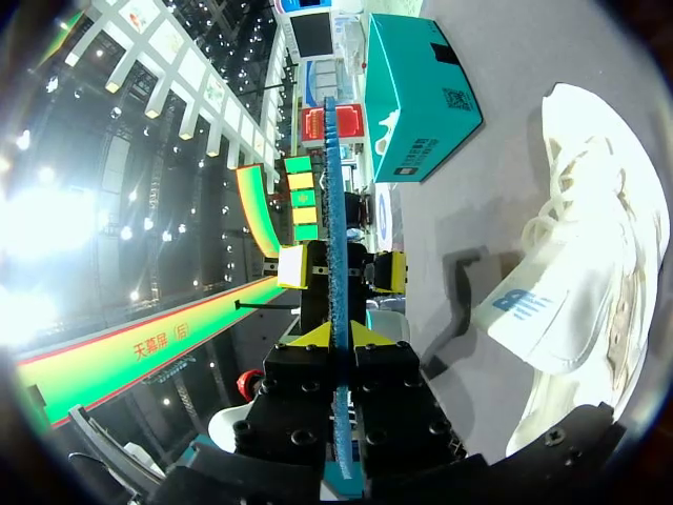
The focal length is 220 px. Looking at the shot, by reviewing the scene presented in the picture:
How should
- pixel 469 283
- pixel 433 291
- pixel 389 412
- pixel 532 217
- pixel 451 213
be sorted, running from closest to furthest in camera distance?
pixel 389 412 → pixel 532 217 → pixel 469 283 → pixel 451 213 → pixel 433 291

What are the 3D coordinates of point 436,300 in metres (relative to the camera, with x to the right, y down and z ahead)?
(0.250, 0.153, 0.533)

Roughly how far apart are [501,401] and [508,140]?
37.9 cm

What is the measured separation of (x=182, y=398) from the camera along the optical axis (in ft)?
12.247

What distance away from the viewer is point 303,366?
70 mm

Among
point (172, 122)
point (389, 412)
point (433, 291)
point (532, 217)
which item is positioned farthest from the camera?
point (172, 122)

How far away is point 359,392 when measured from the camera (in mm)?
66

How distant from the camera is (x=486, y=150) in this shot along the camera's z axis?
27.0 cm

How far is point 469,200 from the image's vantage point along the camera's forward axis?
1.151 ft

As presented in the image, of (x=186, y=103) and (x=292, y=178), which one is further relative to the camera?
(x=292, y=178)

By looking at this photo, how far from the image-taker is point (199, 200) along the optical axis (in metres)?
5.458

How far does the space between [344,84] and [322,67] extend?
1111 mm

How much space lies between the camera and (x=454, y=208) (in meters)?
0.414

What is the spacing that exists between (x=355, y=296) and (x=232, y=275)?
7.832 metres

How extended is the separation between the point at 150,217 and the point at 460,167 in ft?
19.108

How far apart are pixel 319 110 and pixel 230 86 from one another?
344.7cm

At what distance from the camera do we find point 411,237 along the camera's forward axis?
768 mm

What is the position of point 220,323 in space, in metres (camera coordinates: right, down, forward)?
(-3.855, 2.605, 6.027)

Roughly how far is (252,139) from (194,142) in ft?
8.237

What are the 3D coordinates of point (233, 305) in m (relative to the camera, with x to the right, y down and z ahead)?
(-3.644, 2.168, 6.750)

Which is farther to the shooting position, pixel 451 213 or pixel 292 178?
pixel 292 178

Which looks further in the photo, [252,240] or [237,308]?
[252,240]

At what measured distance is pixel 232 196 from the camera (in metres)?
6.999
